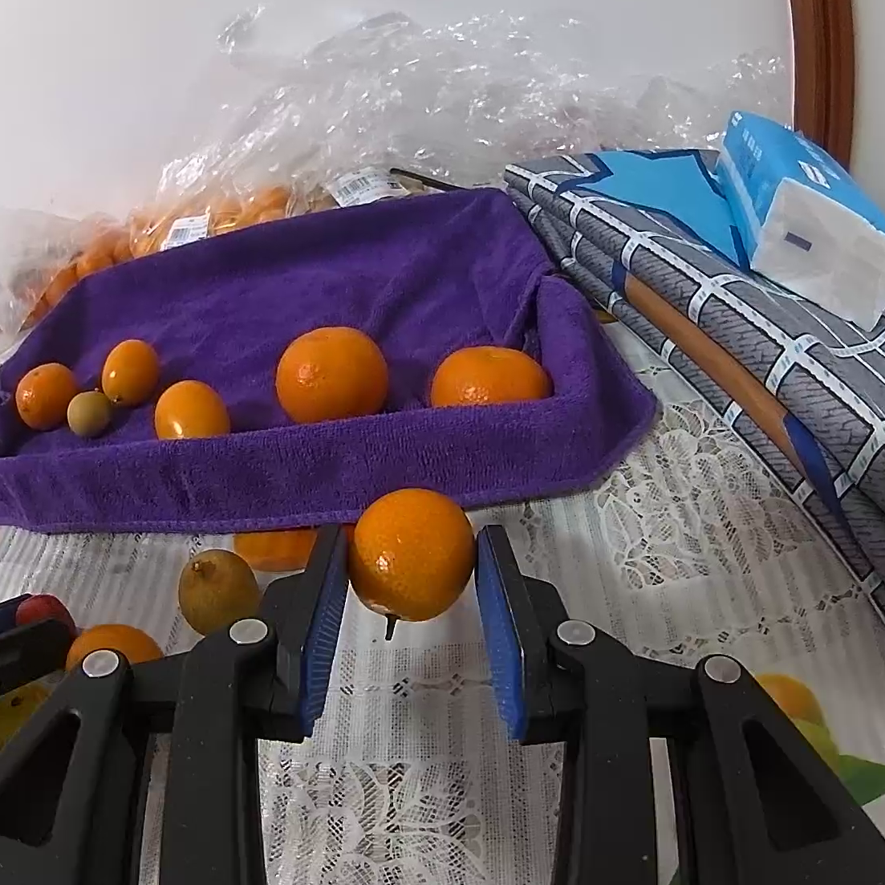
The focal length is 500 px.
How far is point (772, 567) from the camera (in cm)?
12.2
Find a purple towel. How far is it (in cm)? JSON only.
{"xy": [453, 270], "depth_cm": 26.6}
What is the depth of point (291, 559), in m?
0.160
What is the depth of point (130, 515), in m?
0.169
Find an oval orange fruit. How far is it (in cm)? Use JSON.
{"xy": [481, 375], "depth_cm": 16.3}
